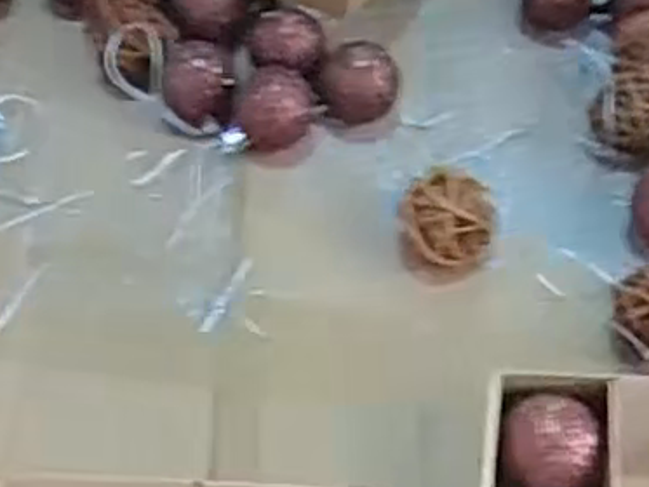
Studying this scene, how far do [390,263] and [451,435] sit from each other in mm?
85

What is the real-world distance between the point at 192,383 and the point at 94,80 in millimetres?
178

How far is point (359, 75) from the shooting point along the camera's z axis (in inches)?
20.33

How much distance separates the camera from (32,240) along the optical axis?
505 millimetres

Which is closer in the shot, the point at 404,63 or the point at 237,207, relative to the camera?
the point at 237,207

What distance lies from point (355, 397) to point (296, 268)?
67mm

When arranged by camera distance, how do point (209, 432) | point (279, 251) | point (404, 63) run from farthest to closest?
point (404, 63) > point (279, 251) > point (209, 432)

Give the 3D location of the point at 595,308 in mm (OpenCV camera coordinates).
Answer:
(112, 27, 467)

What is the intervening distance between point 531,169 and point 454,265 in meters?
0.073

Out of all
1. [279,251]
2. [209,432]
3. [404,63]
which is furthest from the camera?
[404,63]

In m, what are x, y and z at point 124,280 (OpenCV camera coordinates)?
(-0.087, 0.016, 0.488)

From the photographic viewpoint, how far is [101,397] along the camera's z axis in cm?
45.5

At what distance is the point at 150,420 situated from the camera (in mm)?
447

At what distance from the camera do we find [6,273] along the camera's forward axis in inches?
19.45

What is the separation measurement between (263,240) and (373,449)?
4.34 inches

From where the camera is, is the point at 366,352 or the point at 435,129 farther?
the point at 435,129

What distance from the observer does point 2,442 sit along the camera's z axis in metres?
0.445

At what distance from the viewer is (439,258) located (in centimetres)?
47.2

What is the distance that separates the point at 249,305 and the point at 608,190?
0.173 m

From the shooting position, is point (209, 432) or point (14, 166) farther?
point (14, 166)

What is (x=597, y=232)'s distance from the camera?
1.646 ft

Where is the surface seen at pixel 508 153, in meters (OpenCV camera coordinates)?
(0.086, -0.042, 0.529)

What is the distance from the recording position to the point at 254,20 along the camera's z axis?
22.04 inches
